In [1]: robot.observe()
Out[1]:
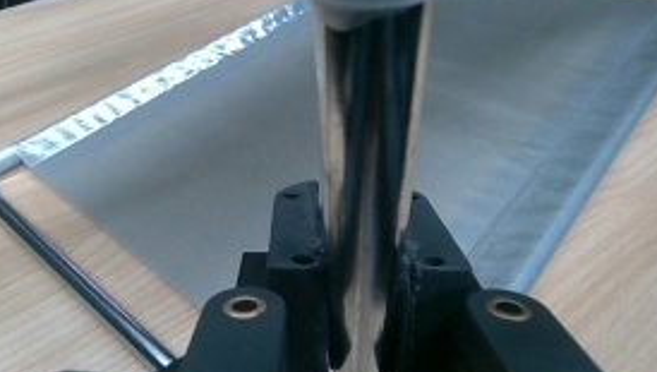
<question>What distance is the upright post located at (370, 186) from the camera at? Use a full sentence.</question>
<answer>Relative to the camera, the upright post located at (370, 186) sits at a depth of 6.7 centimeters.</answer>
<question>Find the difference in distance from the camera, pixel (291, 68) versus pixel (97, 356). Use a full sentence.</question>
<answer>The depth of pixel (291, 68) minus the depth of pixel (97, 356) comes out to 16.5 centimeters.</answer>
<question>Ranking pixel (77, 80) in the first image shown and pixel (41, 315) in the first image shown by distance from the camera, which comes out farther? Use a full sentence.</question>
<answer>Of pixel (77, 80) in the first image shown and pixel (41, 315) in the first image shown, the more remote from the camera is pixel (77, 80) in the first image shown.</answer>
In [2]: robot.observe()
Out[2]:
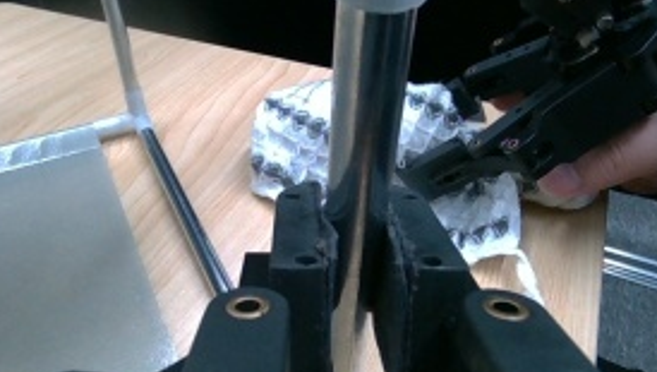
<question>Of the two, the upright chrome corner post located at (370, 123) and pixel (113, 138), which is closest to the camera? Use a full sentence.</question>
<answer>In the comparison between the upright chrome corner post located at (370, 123) and pixel (113, 138), the closer to the camera is the upright chrome corner post located at (370, 123).</answer>
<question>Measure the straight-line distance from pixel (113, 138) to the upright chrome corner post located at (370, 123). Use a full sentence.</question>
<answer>The direct distance between pixel (113, 138) and the upright chrome corner post located at (370, 123) works out to 29.0 centimeters.</answer>
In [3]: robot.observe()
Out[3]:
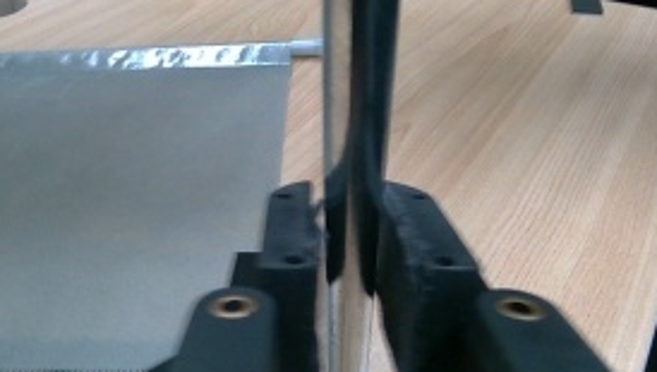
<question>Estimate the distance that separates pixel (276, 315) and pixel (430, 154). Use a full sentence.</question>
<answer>Between pixel (276, 315) and pixel (430, 154), the distance is 20.5 centimeters.</answer>
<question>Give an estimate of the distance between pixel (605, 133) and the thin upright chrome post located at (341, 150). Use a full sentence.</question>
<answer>The direct distance between pixel (605, 133) and the thin upright chrome post located at (341, 150) works out to 24.7 centimeters.</answer>
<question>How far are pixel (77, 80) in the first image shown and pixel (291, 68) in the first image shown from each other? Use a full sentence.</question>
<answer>A straight line from pixel (77, 80) in the first image shown to pixel (291, 68) in the first image shown would be 15.0 centimeters long.</answer>
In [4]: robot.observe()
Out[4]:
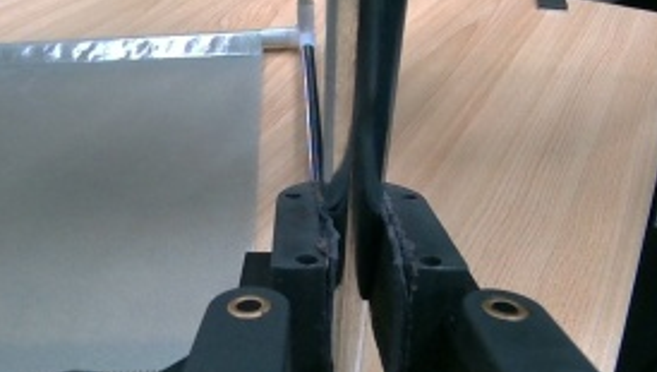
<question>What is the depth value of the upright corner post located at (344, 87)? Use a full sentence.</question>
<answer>The depth of the upright corner post located at (344, 87) is 7.5 centimeters.</answer>
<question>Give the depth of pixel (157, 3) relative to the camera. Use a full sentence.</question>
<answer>Pixel (157, 3) appears at a camera distance of 40.2 centimeters.</answer>
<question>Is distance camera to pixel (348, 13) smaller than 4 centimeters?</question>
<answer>Nope</answer>
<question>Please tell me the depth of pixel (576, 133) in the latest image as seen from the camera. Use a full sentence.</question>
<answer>The distance between the lens and pixel (576, 133) in the latest image is 28.2 centimeters.</answer>
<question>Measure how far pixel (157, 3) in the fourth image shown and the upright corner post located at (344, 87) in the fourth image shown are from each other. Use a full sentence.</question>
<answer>The estimated distance from the upright corner post located at (344, 87) in the fourth image shown to pixel (157, 3) in the fourth image shown is 37.7 centimeters.</answer>
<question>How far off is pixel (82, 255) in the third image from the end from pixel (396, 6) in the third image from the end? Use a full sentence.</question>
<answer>The 3D distance between pixel (396, 6) in the third image from the end and pixel (82, 255) in the third image from the end comes to 22.8 centimeters.</answer>
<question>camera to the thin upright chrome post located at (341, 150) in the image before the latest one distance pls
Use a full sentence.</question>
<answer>In camera coordinates, the thin upright chrome post located at (341, 150) in the image before the latest one has a depth of 8.2 centimeters.</answer>
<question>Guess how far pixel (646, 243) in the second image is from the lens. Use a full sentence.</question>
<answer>Measured from the camera, pixel (646, 243) in the second image is 117.9 centimeters away.</answer>
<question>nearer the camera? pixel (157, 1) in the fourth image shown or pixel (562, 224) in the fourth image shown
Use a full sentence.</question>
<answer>Between pixel (157, 1) in the fourth image shown and pixel (562, 224) in the fourth image shown, the lens is nearest to pixel (562, 224) in the fourth image shown.</answer>
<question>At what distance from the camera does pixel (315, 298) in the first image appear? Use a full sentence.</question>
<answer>Seen from the camera, pixel (315, 298) in the first image lies at a depth of 7.9 centimeters.</answer>
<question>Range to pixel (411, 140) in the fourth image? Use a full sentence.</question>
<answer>Along the camera's viewing axis, pixel (411, 140) in the fourth image is 27.5 centimeters out.</answer>
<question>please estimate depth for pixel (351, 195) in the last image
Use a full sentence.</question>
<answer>Pixel (351, 195) in the last image is at a depth of 8.4 centimeters.</answer>
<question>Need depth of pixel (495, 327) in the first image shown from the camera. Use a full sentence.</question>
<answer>Looking through the camera, pixel (495, 327) in the first image shown is about 7.0 centimeters away.</answer>
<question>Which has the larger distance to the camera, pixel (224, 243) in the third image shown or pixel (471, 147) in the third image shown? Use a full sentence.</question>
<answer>Out of pixel (224, 243) in the third image shown and pixel (471, 147) in the third image shown, the one further from the camera is pixel (471, 147) in the third image shown.</answer>
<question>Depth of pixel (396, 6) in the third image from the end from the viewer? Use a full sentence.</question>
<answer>From the lens, pixel (396, 6) in the third image from the end is about 7.1 centimeters away.</answer>
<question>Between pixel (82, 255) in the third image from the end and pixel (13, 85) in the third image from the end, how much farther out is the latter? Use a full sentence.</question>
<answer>From the camera, pixel (13, 85) in the third image from the end is more distant than pixel (82, 255) in the third image from the end by 13.4 centimeters.</answer>
